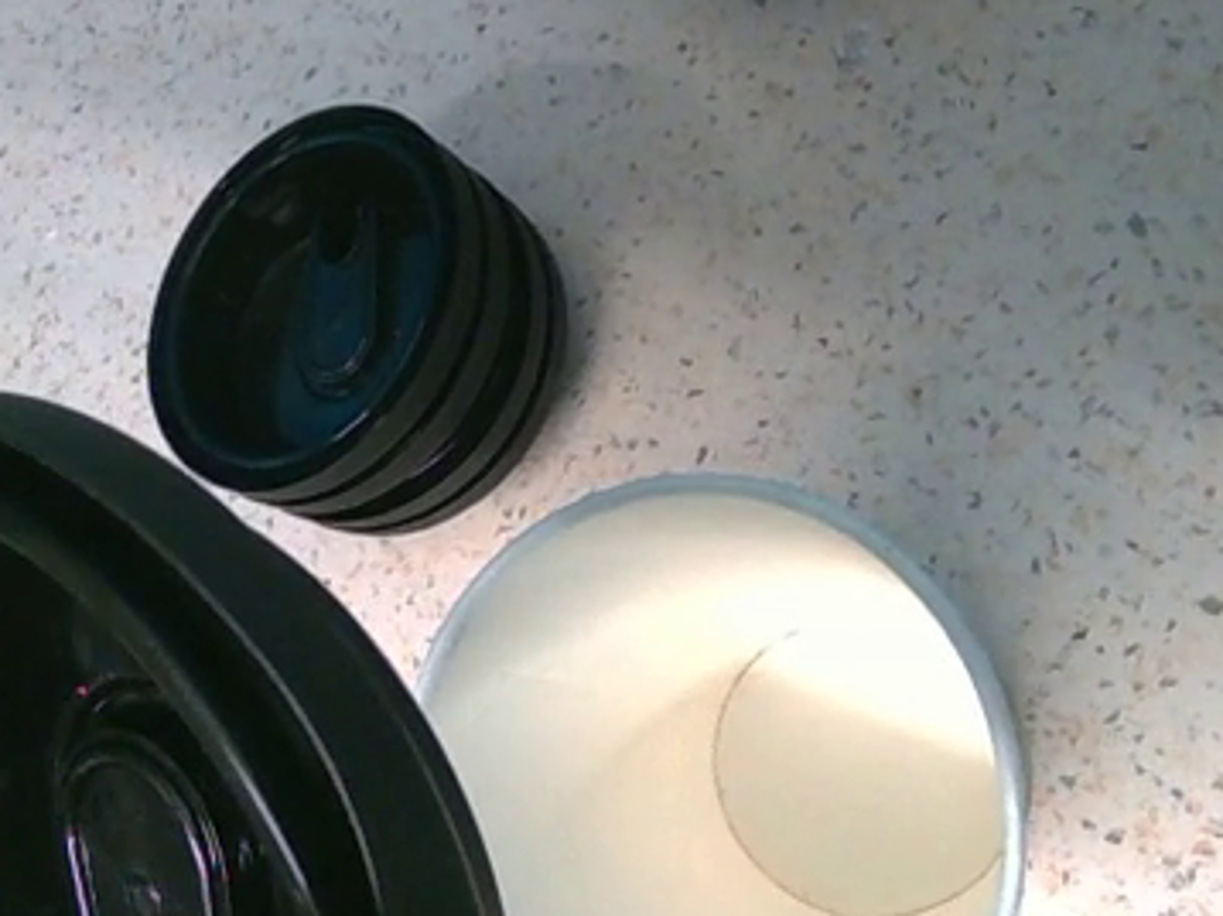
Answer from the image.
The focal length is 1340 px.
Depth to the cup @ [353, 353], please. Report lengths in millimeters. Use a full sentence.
The distance from the camera to the cup @ [353, 353] is 299 millimeters.
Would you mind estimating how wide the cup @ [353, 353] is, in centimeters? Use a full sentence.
To grasp the cup @ [353, 353], the gripper must open about 9.7 centimeters.
